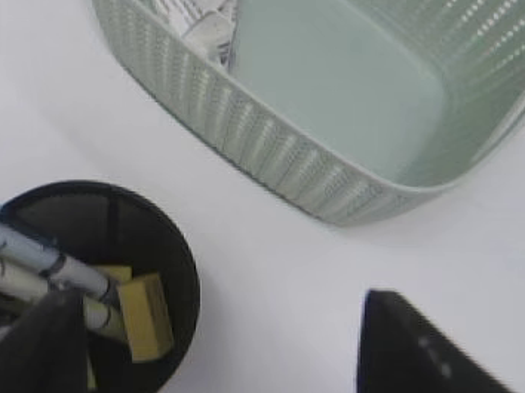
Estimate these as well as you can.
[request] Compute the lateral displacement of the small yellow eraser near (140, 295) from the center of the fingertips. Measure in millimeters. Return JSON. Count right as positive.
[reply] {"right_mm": -28}
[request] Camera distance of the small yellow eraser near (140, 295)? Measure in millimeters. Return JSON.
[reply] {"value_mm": 285}
